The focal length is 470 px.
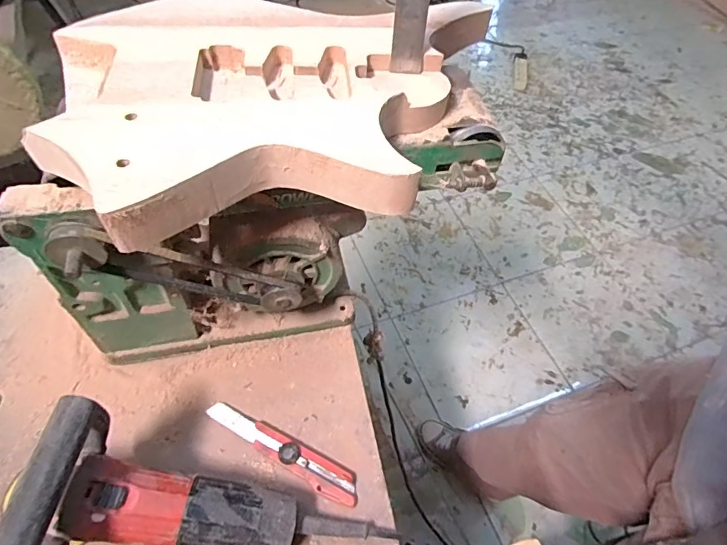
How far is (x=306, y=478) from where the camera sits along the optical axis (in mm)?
499

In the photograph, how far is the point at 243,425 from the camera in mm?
529

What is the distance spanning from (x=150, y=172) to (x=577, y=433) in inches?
24.93

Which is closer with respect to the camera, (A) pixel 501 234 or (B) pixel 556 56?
(A) pixel 501 234

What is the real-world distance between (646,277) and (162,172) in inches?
65.83

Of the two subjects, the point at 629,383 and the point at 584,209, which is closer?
the point at 629,383

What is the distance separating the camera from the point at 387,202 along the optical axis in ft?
1.171

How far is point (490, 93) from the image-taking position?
2.123 metres

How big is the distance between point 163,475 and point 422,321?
107.4cm

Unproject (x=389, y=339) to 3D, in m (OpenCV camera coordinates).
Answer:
(0.076, 0.199, 1.391)

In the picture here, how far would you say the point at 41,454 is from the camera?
0.349m

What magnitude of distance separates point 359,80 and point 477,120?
123mm

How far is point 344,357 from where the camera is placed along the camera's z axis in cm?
59.1

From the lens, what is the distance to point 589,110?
208.7 centimetres

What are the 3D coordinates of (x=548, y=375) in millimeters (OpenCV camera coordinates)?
(535, 297, 1355)

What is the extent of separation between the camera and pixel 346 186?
358 millimetres

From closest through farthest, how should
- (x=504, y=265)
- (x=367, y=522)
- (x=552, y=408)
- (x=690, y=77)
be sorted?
1. (x=367, y=522)
2. (x=552, y=408)
3. (x=504, y=265)
4. (x=690, y=77)

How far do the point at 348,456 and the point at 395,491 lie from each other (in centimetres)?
69.3

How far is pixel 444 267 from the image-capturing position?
1.553 metres

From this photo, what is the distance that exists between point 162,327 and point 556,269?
1362mm

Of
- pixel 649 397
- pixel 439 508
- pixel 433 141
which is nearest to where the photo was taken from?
pixel 433 141

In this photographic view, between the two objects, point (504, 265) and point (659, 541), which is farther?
point (504, 265)

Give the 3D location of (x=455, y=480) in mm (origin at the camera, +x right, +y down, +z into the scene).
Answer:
(229, 516, 1164)
